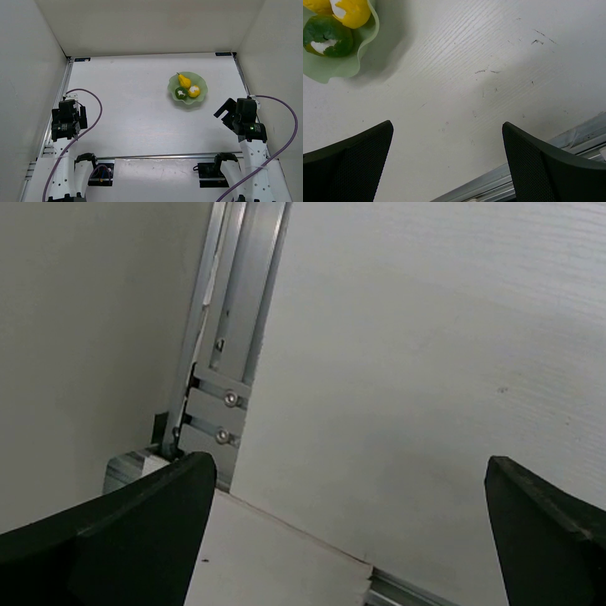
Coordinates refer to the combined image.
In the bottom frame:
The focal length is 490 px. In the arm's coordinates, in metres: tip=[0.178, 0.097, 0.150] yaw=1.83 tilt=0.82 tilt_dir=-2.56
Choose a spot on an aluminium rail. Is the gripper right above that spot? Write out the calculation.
Aluminium rail: pixel (256, 256)
Going straight down, the gripper lands at: (437, 411)
Error right in the picture: about -0.128 m
Error up in the picture: about 0.098 m
Picture right, in the arm's axes = (cos(yaw), sin(yaw)) = (cos(1.83), sin(1.83)) = (-0.256, 0.967)
Picture up, in the arm's axes = (-sin(yaw), cos(yaw)) = (-0.967, -0.256)
Move = error right * picture right + error up * picture up = -0.128 * (-0.256, 0.967) + 0.098 * (-0.967, -0.256) = (-0.062, -0.149) m
New position = tip + move = (0.178, 0.097) + (-0.062, -0.149) = (0.116, -0.052) m
Length of the move = sqrt((-0.062)^2 + (-0.149)^2) = 0.161 m
Lined up (within 0.02 m)? 0.161 >= 0.02, so no
